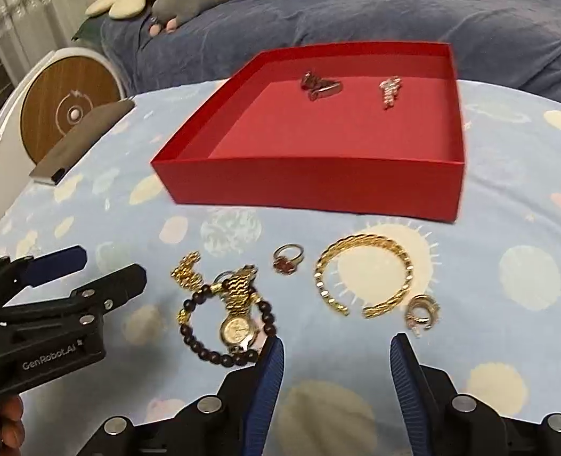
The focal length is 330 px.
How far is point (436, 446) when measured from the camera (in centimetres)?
5.7

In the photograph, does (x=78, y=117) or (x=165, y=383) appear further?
(x=78, y=117)

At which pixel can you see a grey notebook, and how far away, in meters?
(84, 137), 0.486 meters

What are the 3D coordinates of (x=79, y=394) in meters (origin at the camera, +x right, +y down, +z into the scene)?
(-0.159, 0.118, 0.190)

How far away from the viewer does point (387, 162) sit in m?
0.182

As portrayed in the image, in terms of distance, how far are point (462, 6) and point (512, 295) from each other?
2.544 ft

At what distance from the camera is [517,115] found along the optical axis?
260 millimetres

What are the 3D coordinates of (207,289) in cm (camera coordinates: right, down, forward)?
(-5.0, 4.0, 21.5)

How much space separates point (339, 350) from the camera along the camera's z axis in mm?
167

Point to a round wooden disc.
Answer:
(67, 110)

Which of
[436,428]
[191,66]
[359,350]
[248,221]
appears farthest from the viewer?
[191,66]

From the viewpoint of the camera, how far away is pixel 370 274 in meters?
0.193

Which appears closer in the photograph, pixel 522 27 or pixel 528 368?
pixel 528 368

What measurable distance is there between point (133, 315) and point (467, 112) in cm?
35.2

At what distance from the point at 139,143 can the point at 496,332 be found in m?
0.451

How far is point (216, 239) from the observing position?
0.814 ft

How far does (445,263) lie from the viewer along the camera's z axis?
7.18 inches

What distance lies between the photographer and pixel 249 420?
0.072 metres

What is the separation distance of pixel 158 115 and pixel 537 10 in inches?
36.48

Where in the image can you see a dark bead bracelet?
(198, 331)
